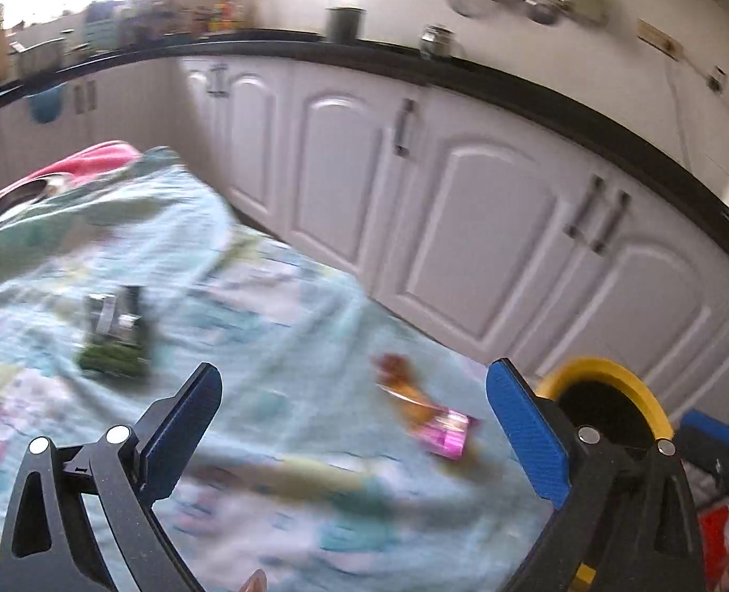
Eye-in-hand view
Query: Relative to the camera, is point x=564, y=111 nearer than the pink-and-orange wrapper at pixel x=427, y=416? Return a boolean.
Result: False
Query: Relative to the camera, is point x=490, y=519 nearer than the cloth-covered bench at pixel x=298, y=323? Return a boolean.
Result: True
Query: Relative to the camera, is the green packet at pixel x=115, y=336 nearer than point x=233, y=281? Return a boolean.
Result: True
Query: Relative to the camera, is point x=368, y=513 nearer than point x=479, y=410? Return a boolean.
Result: True
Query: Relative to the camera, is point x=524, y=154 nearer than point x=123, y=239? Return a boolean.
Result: False
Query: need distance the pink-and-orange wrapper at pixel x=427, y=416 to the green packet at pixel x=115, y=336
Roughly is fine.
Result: 20 cm
